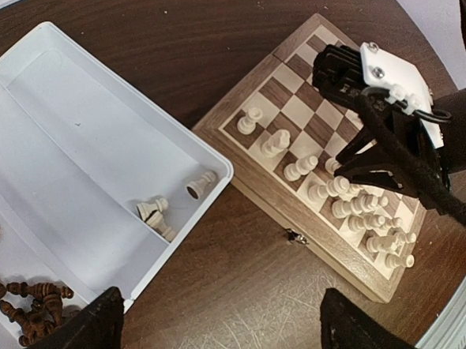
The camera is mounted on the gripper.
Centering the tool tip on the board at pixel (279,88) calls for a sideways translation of 2.4 inches to the right.
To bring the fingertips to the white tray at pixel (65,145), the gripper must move 6.1 inches to the left, 0.5 inches up and 6.0 inches forward.
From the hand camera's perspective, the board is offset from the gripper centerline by 2.1 inches up.
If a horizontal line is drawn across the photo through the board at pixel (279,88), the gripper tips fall below it.
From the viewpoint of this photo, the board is 10.8 inches away.
